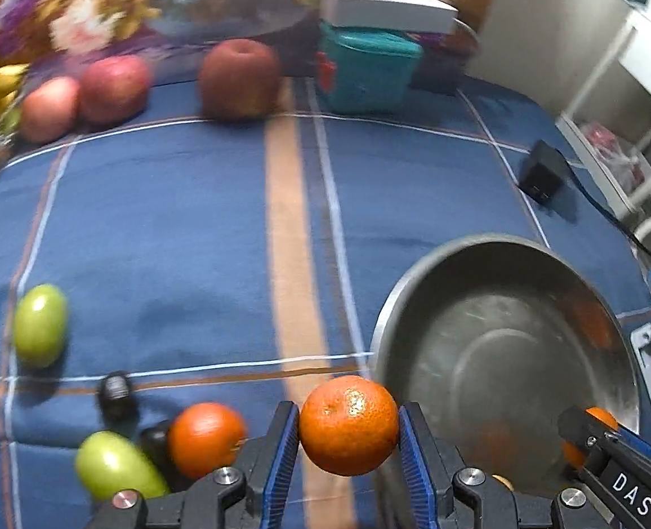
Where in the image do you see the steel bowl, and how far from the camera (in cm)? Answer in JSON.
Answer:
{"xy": [457, 266], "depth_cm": 21.3}

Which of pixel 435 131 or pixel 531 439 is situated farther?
pixel 435 131

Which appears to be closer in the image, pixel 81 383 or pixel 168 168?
pixel 81 383

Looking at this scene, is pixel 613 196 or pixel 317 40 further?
pixel 613 196

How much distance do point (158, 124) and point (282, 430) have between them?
29.5 cm

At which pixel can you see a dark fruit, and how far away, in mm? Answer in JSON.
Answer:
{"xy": [115, 389], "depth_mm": 150}

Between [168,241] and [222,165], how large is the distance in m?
0.08

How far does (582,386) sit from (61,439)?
37.0 cm

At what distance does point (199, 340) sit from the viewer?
0.608 ft

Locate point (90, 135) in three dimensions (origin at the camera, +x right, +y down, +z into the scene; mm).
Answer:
(-226, -135, 265)

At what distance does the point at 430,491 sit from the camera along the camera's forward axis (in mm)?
68

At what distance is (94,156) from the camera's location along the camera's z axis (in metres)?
0.25

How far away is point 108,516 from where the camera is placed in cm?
5.2

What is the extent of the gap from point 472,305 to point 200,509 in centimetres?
21.4

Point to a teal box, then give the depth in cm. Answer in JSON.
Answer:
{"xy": [367, 70], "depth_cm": 27.7}

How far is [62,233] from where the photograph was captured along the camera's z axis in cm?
20.9

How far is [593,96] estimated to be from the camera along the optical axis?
1.364 ft

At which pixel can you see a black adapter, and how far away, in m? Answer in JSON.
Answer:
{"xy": [544, 178], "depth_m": 0.285}

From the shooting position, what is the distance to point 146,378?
0.558 ft

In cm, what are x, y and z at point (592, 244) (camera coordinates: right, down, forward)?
(29.0, -3.5, 29.8)

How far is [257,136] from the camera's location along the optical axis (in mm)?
279
